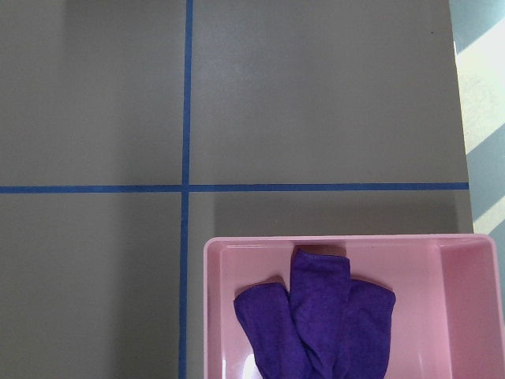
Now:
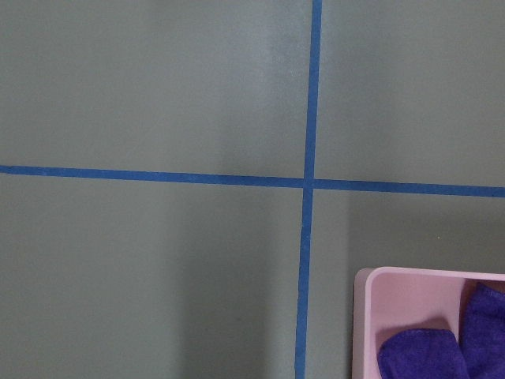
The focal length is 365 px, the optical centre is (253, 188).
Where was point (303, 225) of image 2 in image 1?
[182, 218]
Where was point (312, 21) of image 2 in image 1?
[184, 70]
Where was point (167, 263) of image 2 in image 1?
[80, 254]
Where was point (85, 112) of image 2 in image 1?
[10, 142]
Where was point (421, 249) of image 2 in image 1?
[264, 229]
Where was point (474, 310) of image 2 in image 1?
[296, 267]
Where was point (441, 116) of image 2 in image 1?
[275, 136]
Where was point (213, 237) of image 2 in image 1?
[115, 232]
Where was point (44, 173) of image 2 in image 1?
out of view
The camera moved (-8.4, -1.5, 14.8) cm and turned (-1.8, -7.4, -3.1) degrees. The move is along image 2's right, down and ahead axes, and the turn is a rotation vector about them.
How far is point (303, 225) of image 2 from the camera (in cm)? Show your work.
Same point in image 1: (182, 218)
Lens distortion: small
Without the rotation = (182, 218) rotated by (1.8, 7.4, 3.1) degrees = (229, 204)
Disparity in x = 229 − 303 = -74 px
Pixels from centre = 229 − 253 = -24 px
Depth = (focal length × move right − pixels from centre × move ahead) / disparity = (365 × (-8.4) − (-24) × 14.8) / (-74) = (-3066 − (-355.2)) / (-74) = -2710.8 / (-74) = 36.6 cm
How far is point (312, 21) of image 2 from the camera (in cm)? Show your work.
Same point in image 1: (184, 70)
Lens distortion: small
Without the rotation = (184, 70) rotated by (1.8, 7.4, 3.1) degrees = (238, 57)
Disparity in x = 238 − 312 = -74 px
Pixels from centre = 238 − 253 = -15 px
Depth = (focal length × move right − pixels from centre × move ahead) / disparity = (365 × (-8.4) − (-15) × 14.8) / (-74) = (-3066 − (-222)) / (-74) = -2844 / (-74) = 38.4 cm
